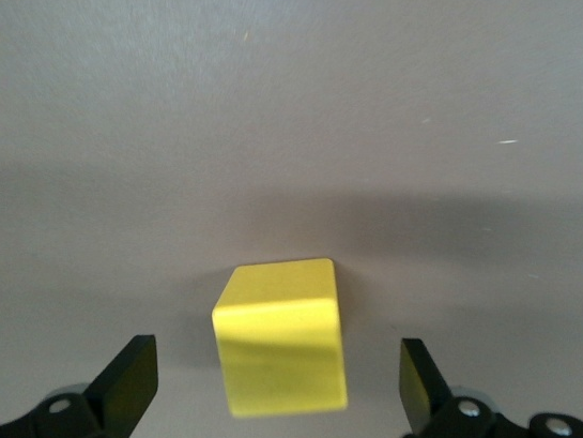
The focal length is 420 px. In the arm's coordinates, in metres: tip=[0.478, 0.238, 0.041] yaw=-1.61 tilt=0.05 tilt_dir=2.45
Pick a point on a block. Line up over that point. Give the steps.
Block: at (282, 338)
Where the gripper would land: (282, 348)
Offset right in the picture ≈ 0.001 m
Offset up in the picture ≈ 0.009 m
Picture right, in the arm's axes = (cos(yaw), sin(yaw)) = (cos(-1.61), sin(-1.61)) = (-0.039, -0.999)
Picture up, in the arm's axes = (-sin(yaw), cos(yaw)) = (0.999, -0.039)
Move = offset right × picture right + offset up × picture up = 0.001 × (-0.039, -0.999) + 0.009 × (0.999, -0.039) = (0.009, -0.001) m
Target = tip + move = (0.478, 0.238) + (0.009, -0.001) = (0.487, 0.237) m
Length of the move = √(0.009² + (-0.001)²) = 0.009 m
Already lined up (within 0.02 m)? 0.009 < 0.02, so yes
